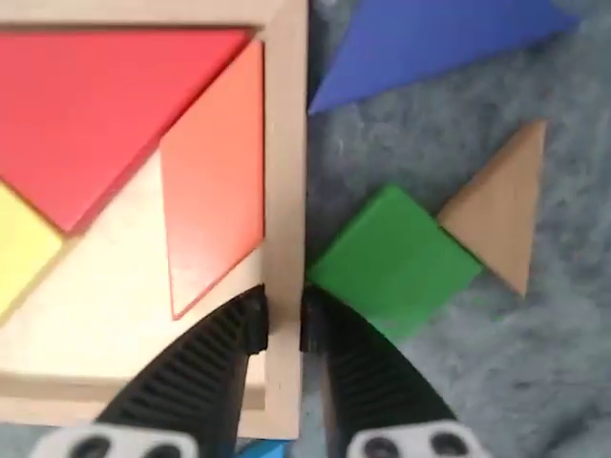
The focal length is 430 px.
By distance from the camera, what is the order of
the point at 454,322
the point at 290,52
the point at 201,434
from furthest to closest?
the point at 454,322 > the point at 290,52 > the point at 201,434

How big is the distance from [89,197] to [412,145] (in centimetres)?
9.1

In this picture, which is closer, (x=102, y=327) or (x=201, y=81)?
(x=201, y=81)

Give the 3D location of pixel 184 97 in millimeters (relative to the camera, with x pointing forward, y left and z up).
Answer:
(112, 30, 33)

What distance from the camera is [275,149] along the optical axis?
11.5 centimetres

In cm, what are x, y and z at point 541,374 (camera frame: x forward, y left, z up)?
(13.9, -7.7, -4.8)

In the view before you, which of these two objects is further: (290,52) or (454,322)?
(454,322)

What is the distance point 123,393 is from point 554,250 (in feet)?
0.390

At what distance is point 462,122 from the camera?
11.8 centimetres

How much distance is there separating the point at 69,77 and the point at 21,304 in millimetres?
75

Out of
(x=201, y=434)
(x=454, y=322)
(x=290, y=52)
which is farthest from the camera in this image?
(x=454, y=322)

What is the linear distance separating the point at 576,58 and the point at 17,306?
17.7 centimetres

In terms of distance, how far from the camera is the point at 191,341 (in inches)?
3.93

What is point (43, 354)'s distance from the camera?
0.477 feet

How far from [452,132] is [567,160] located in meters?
0.033

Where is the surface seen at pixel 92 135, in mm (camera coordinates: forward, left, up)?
(116, 56, 24)

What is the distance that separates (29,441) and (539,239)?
0.186 metres

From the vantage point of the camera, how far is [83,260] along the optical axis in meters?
0.135

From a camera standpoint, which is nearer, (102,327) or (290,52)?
(290,52)

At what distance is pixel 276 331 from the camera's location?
123mm

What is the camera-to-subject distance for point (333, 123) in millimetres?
119

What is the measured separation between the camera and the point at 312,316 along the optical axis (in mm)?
114

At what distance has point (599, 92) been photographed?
11.4cm
